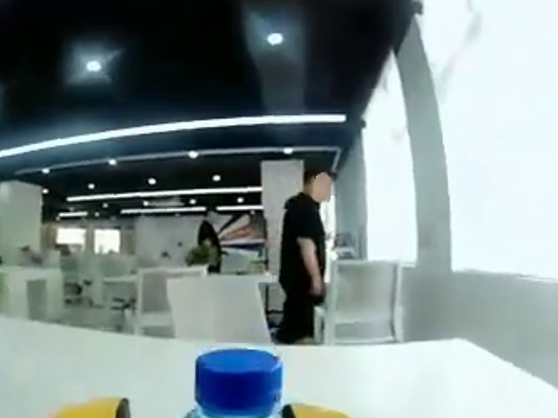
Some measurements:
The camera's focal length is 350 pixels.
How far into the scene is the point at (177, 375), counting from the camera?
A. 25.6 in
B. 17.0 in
A

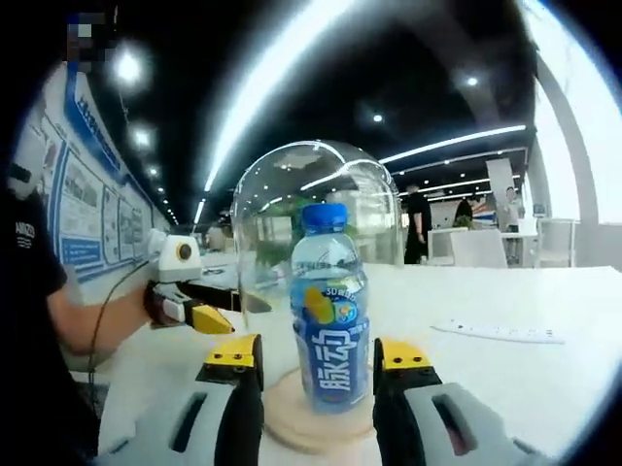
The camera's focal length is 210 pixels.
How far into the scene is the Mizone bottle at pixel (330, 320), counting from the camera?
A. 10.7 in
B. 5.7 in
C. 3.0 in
B

